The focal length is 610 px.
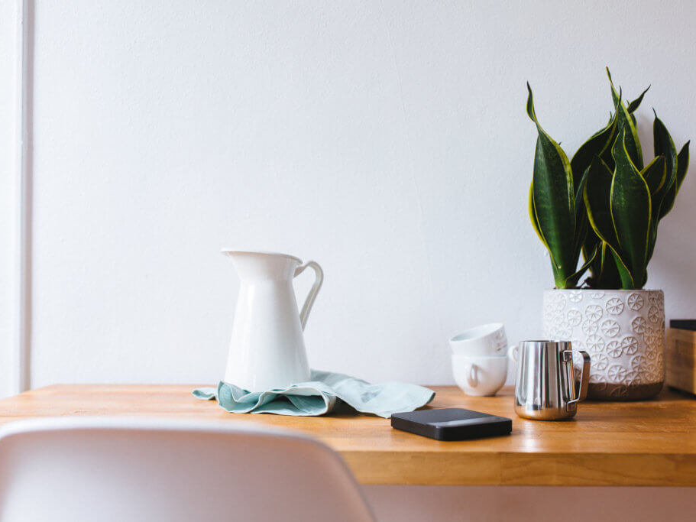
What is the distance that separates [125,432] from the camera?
383 millimetres

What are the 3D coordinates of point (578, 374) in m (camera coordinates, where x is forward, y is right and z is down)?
(0.88, 0.33, 0.16)

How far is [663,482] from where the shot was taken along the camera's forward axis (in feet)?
1.99

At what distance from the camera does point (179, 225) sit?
1.18 m

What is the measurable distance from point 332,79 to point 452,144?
0.86ft

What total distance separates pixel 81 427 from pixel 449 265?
2.79 ft

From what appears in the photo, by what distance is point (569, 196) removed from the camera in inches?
38.2

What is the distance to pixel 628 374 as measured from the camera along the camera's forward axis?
930 millimetres

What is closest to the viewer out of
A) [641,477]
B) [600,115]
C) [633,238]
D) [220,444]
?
[220,444]

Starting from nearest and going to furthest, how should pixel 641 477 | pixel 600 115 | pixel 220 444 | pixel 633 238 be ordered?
pixel 220 444, pixel 641 477, pixel 633 238, pixel 600 115

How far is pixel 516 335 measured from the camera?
3.75ft

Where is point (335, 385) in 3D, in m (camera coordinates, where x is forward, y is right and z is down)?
(0.94, -0.02, 0.19)

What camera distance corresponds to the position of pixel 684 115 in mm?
1138

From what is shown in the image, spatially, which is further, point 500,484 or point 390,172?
point 390,172

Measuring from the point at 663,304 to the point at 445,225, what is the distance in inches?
15.5

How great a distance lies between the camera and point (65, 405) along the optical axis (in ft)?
2.96

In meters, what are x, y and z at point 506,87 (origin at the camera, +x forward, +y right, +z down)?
(1.15, 0.30, -0.33)

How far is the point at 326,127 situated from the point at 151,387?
576 mm

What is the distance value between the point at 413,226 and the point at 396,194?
69 millimetres

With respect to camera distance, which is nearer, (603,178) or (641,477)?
(641,477)

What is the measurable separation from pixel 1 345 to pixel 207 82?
0.64m

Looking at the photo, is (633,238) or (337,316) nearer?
(633,238)

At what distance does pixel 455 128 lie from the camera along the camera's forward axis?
45.5 inches
